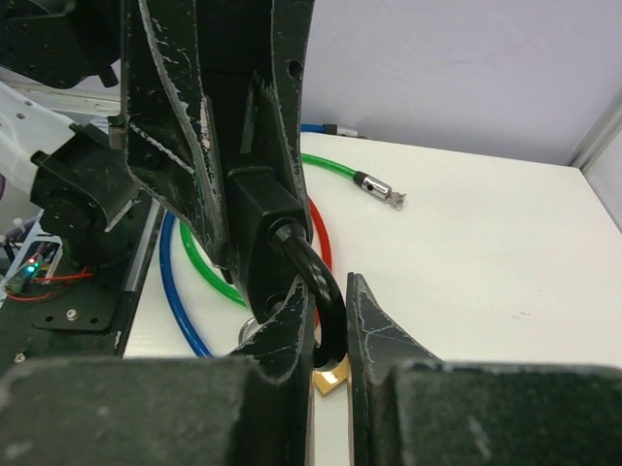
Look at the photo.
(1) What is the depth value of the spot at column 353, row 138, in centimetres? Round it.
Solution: About 70 centimetres.
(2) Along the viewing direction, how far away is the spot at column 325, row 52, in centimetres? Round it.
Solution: That's 64 centimetres.
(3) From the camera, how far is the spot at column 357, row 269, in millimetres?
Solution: It's about 522 millimetres away.
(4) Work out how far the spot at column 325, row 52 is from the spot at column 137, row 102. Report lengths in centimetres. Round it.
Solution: Best guess: 51 centimetres.
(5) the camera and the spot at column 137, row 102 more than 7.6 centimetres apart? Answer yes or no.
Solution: yes
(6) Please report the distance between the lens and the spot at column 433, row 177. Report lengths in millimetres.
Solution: Estimated at 666 millimetres.
